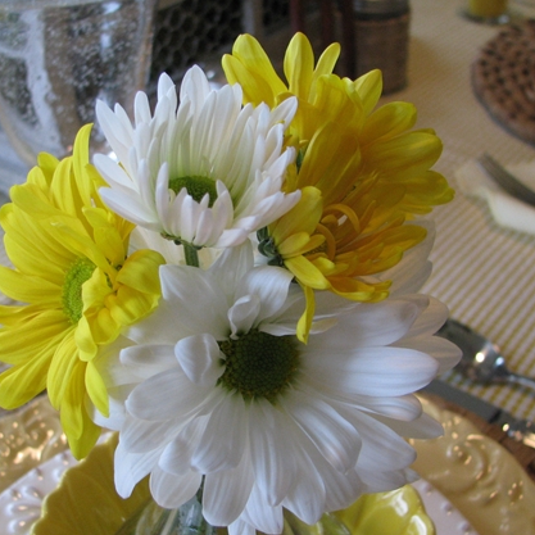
- In this picture, how far from the camera is the yellow daisy at column 63, row 291 in mm? Number only.
= 305
- Could you estimate how far point column 250, row 457 is from the camera in mm? Number only.
= 299
- Could you check which is nearer to the camera, point column 80, row 477 or the white daisy at column 272, row 397?
= white daisy at column 272, row 397
- The flower bouquet — depth in mm? Number only.
= 289
- In this picture, how far from the camera is point column 204, row 189 in mm? Number only.
= 294
- Looking at this photo, what's the depth of point column 225, row 169 in mm? Number only.
= 294
- If you stretched a string from the flower bouquet at column 234, row 307 straight to the yellow daisy at column 63, row 291, how long would it be in mm? Number only.
= 50
- What distance separates the white daisy at column 272, row 397 from point column 204, row 189 in mm? Number only.
= 60
